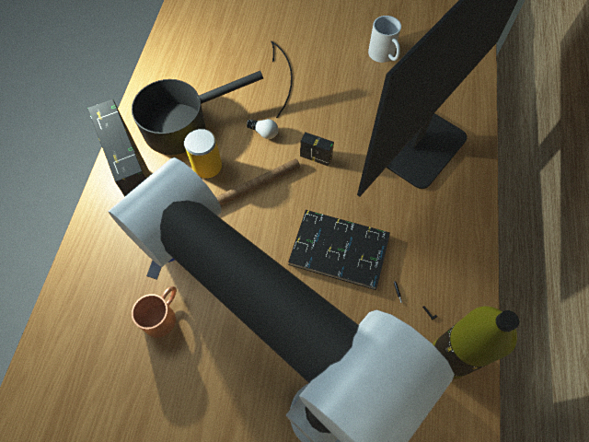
Input: How far away from the viewer does the bulb @ (263, 127) sit (mm)? Just the number.
Output: 1218
Input: So how far away from us is the point at (81, 323) in this picture (mm)? Just the number.
Output: 1044
Input: Tell me the distance between the book @ (340, 250) and the bulb @ (263, 127). Report lengths in mm. Just the number.
Output: 372
Input: what is distance between the point at (81, 323) and the bottle @ (479, 340)
Report lengths in mm. Just the number.
Output: 807
Input: I'm wondering how far the monitor @ (427, 92) is from the point at (342, 226). Report lengths in mm. Just the number.
Output: 356
Input: the camera and the monitor @ (427, 92) more than 450 millimeters apart? Write 1 for yes and 0 for no.
Output: 1
Input: Let me check the distance from the point at (258, 9) to the point at (51, 255). Report lengths in mm. Just the number.
Output: 1333
Input: Do you think the bottle @ (479, 340) or the book @ (340, 250) is closer to the camera?
Output: bottle
